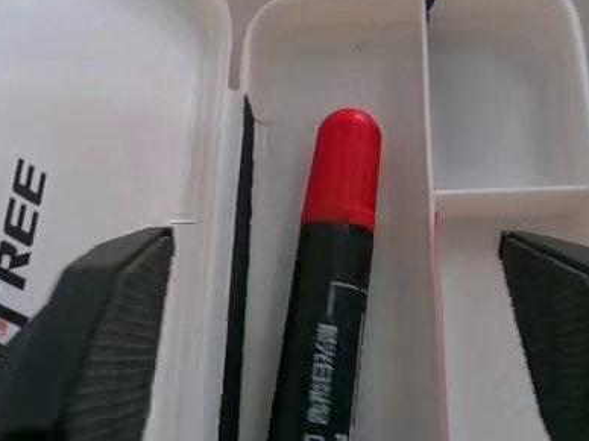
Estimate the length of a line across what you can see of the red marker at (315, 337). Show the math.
Real size ≈ 1.8 cm
Edge pixels: (284, 333), (359, 343)
Size in the image = √((359 − 284)² + (343 − 333)²) = 76 px
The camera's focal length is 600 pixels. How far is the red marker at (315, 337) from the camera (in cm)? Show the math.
Distance = focal length × real size / size in the image = 600 × 1.8 / 76 = 14.2 cm
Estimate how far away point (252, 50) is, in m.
0.182
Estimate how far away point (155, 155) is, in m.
0.148
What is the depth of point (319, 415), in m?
0.138
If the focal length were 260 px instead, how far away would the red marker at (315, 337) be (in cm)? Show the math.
Distance = focal length × real size / size in the image = 260 × 1.8 / 76 = 6.2 cm
